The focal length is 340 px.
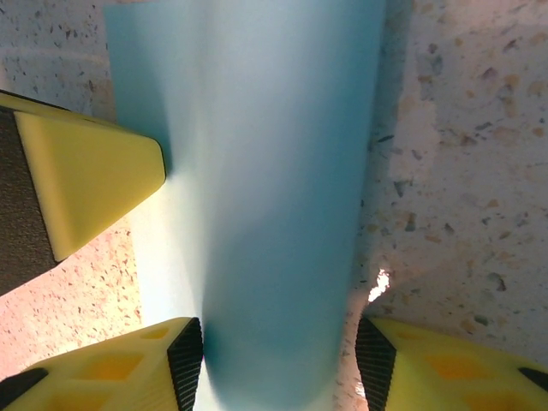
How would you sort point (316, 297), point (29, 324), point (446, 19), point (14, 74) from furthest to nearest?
point (29, 324) > point (14, 74) > point (316, 297) > point (446, 19)

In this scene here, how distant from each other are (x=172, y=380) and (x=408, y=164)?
0.069 metres

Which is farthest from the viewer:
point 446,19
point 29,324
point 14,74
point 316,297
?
point 29,324

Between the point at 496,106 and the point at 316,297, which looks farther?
the point at 316,297

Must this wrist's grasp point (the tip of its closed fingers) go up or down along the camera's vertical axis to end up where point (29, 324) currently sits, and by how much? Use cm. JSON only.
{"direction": "down", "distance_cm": 3.7}

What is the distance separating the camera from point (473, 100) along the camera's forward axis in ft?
0.215

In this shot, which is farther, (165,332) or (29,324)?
(29,324)

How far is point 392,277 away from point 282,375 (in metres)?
0.045

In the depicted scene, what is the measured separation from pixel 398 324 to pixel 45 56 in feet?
0.491

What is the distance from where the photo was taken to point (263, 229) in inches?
3.44

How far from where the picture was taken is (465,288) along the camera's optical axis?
76 millimetres

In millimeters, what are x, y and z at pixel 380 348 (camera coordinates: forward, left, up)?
(75, -24, -32)

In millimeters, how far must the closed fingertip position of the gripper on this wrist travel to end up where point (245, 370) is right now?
20

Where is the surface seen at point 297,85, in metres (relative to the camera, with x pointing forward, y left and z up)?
(0.075, -0.005, 0.028)

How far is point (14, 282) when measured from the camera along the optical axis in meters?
0.077

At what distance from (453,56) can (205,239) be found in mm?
79

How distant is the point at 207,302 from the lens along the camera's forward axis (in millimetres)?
109

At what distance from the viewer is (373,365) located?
0.263 ft

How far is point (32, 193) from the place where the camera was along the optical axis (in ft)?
0.242

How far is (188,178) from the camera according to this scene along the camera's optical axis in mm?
104

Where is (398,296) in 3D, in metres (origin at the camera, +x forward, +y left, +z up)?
(0.085, -0.031, -0.022)

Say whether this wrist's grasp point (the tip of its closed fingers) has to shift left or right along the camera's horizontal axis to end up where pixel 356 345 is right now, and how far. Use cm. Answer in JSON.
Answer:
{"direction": "right", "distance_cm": 2.2}

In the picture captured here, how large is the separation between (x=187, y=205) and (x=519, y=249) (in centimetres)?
8.9

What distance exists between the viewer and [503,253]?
7.1cm

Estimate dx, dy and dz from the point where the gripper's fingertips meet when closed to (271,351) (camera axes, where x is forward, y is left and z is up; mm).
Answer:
(4, 2, -7)
